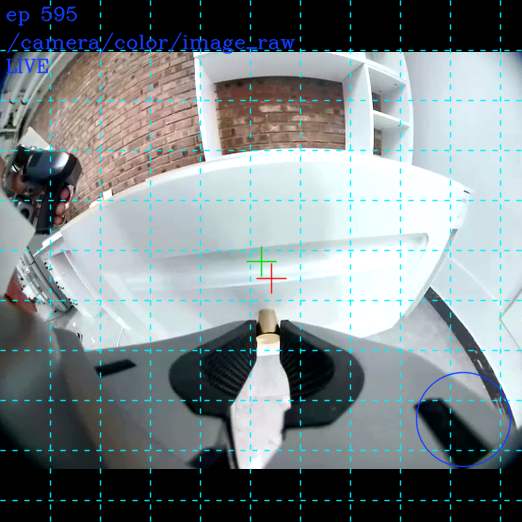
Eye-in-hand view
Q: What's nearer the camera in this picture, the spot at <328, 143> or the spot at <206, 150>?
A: The spot at <206, 150>.
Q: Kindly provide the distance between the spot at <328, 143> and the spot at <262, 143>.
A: 39.4 cm.
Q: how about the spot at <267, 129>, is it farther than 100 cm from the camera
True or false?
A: False.
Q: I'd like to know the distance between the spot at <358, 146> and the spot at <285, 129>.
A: 41.1 cm.
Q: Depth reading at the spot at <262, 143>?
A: 66.9 cm.
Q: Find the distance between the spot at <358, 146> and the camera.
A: 49.2 cm.
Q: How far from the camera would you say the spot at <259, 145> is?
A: 67.5 cm.
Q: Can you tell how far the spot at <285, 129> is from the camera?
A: 61.9 cm.
